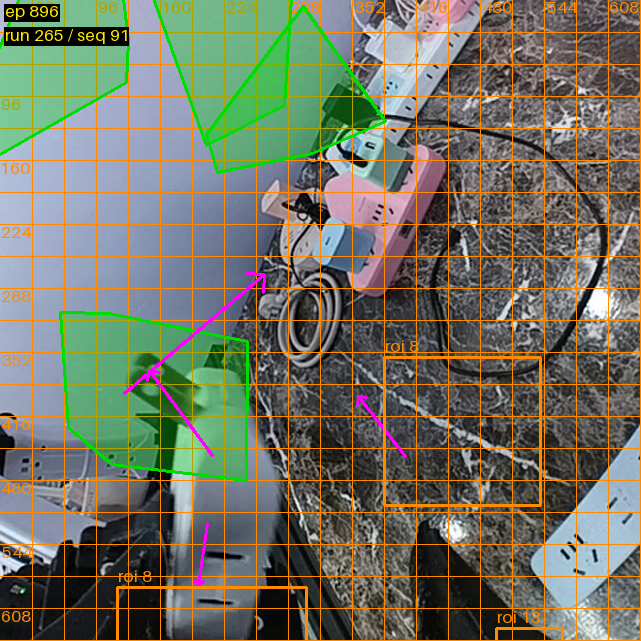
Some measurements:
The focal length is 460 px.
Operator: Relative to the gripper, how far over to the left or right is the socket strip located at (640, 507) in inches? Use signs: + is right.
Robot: 7.2
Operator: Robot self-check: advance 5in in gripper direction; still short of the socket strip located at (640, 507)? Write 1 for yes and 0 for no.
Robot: 0
